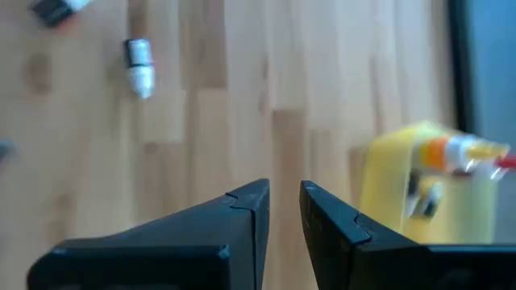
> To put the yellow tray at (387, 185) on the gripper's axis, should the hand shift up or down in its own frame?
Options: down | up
down
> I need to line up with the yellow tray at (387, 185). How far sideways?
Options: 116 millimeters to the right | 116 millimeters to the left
116 millimeters to the right
